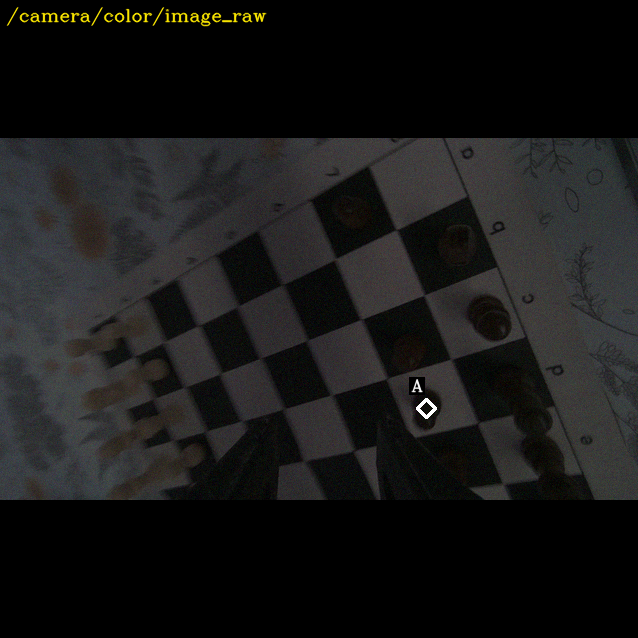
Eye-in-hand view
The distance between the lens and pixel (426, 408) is 16.2 cm.
